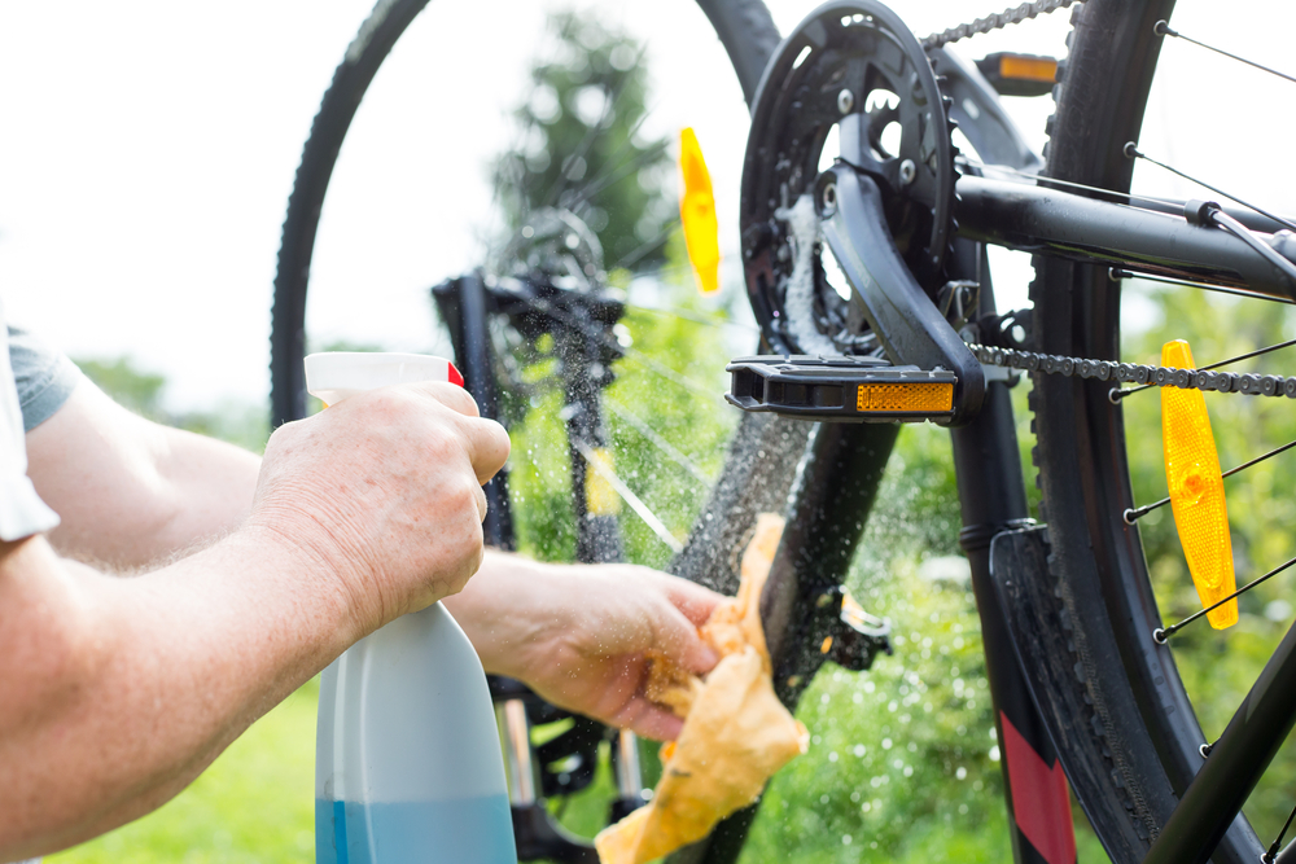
the crank arm located at x=891, y=288 camera depth - 60.3 cm.
the bicycle pedal located at x=839, y=389 camera depth - 55.9 cm.
the surface at x=1134, y=671 camera depth - 60.4 cm.
the surface at x=218, y=697 camera depth - 44.4 cm.
the surface at x=802, y=222 camera depth - 69.8 cm.
the surface at x=408, y=513 camera depth - 50.0 cm.
the crank arm located at x=891, y=288 / the bicycle pedal located at x=839, y=389 distance - 6.9 cm.
